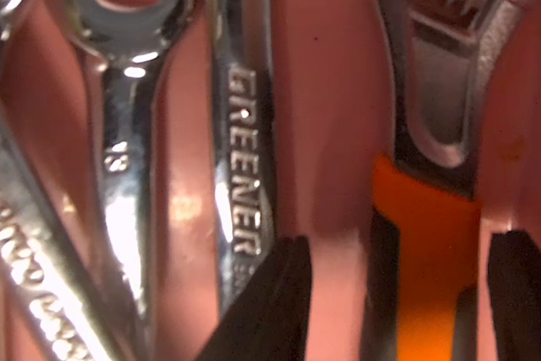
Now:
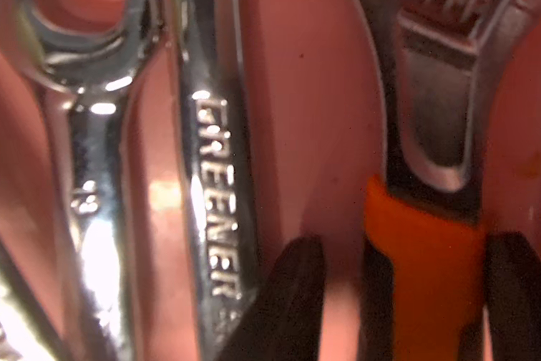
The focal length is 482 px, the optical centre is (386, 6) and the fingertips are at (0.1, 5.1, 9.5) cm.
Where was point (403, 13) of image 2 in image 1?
[411, 5]
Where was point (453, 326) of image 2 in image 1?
[451, 290]
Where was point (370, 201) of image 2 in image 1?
[378, 173]
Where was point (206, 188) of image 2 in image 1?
[233, 151]
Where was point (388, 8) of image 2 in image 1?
[399, 1]
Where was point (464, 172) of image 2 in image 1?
[463, 149]
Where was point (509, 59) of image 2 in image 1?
[503, 49]
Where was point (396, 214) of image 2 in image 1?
[401, 185]
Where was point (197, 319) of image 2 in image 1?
[217, 273]
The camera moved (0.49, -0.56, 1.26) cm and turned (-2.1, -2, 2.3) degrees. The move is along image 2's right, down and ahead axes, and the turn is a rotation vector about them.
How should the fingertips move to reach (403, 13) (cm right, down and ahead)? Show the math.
Same point in image 1: (411, 5)
Lens distortion: small
With the camera's turn undone = (411, 5) rotated by (2.1, 2, -2.3) degrees = (428, -14)
Parallax in y = -14 - 13 = -27 px
Pixels from centre = -14 - 6 = -20 px
Depth = (focal length * move down - pixels from centre * move ahead) / parallax = (482 * (-0.56) - (-20) * 1.26) / (-27) = (-269.92 - (-25.2)) / (-27) = -244.72 / (-27) = 9.1 cm
Right of the camera = (x - centre x) * depth / focal length = (403 - 386) * 9.1 / 482 = 0.3 cm
Down from the camera = (y - centre y) * depth / focal length = (13 - 6) * 9.1 / 482 = 0.1 cm
Offset = (right, down, depth) - fingertips = (0.3, 0.1, 9.1) - (0.1, 5.1, 9.5) = (0.2, -5.0, -0.4) cm
Between the fingers? no
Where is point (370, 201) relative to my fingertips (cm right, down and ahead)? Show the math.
Same point in image 1: (378, 173)
Lens distortion: small
With the camera's turn undone = (378, 173) rotated by (2.1, 2, -2.3) degrees = (401, 153)
Parallax in y = 153 - 201 = -48 px
Pixels from centre = 153 - 6 = 147 px
Depth = (focal length * move down - pixels from centre * move ahead) / parallax = (482 * (-0.56) - 147 * 1.26) / (-48) = (-269.92 - 185.22) / (-48) = -455.14 / (-48) = 9.5 cm
Right of the camera: about -0.3 cm
Down from the camera: about 3.6 cm
Offset = (right, down, depth) - fingertips = (-0.3, 3.6, 9.5) - (0.1, 5.1, 9.5) = (-0.4, -1.5, 0.0) cm
Between the fingers? maybe
